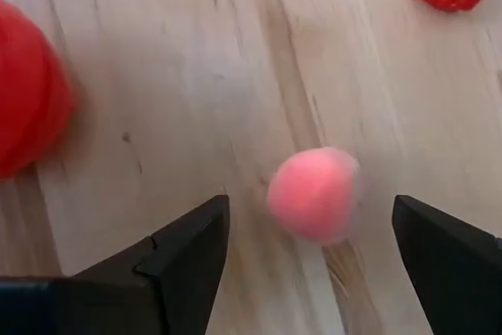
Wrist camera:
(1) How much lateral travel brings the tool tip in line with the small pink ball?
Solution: Left 2 millimeters.
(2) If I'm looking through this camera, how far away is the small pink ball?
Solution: 102 millimeters.
